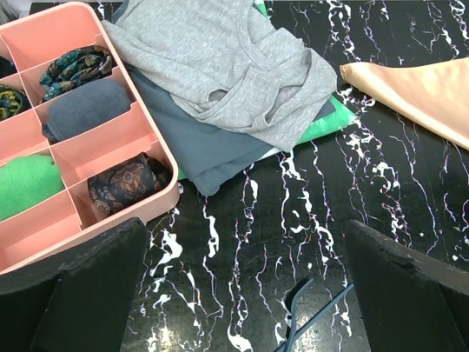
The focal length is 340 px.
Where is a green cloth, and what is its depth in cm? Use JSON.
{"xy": [29, 180], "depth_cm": 35.7}
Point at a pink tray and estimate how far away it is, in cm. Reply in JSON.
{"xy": [65, 220], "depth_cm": 41.8}
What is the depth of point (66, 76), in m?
0.435
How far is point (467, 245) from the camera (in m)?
0.437
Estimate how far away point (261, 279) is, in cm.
41.1
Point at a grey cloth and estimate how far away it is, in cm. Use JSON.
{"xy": [194, 33], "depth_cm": 47.1}
